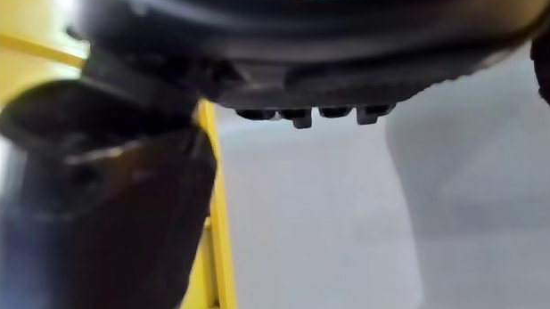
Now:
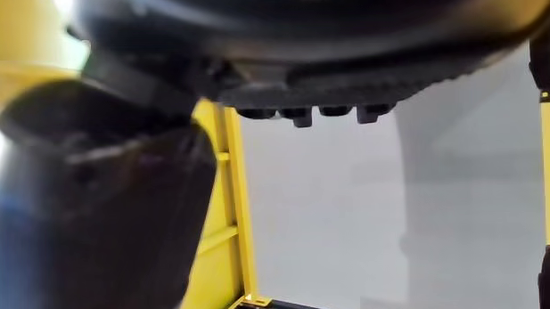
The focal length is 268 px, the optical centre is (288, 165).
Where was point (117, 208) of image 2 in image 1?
on the gripper
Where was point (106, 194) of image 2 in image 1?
on the gripper
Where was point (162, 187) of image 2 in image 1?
on the gripper
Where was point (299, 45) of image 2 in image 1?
on the gripper
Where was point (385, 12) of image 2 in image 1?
on the gripper
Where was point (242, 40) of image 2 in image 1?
on the gripper
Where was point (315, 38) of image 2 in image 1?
on the gripper
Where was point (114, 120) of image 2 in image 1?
on the gripper
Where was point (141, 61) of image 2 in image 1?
on the gripper
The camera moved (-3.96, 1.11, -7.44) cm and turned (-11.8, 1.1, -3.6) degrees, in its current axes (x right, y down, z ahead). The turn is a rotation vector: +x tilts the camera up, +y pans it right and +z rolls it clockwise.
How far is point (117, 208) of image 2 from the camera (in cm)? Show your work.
In image 1: it moves with the camera, so can't triangulate
Depth by eye ≈ 3.9 cm
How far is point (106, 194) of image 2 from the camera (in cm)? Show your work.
In image 1: it moves with the camera, so can't triangulate
Depth by eye ≈ 3.8 cm
